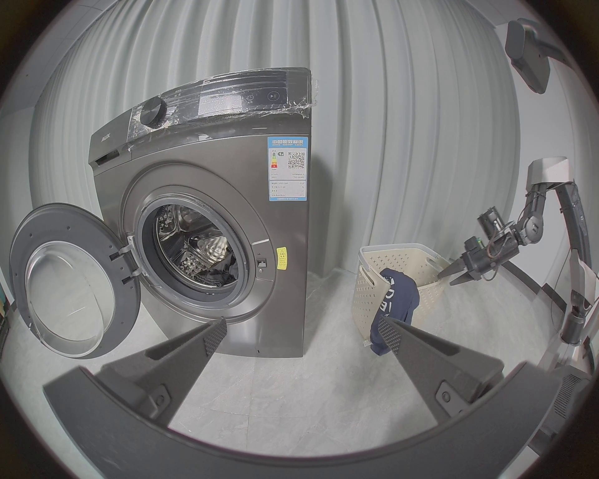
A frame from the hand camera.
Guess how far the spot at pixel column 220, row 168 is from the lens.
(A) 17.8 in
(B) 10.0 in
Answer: B
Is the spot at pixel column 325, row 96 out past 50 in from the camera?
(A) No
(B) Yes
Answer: A
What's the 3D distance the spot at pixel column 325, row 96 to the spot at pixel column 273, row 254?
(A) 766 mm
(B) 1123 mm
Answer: A
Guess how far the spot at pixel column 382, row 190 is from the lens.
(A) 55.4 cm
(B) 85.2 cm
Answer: B
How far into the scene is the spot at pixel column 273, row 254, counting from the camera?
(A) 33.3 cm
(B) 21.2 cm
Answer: A
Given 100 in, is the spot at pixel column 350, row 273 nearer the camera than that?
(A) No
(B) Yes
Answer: B
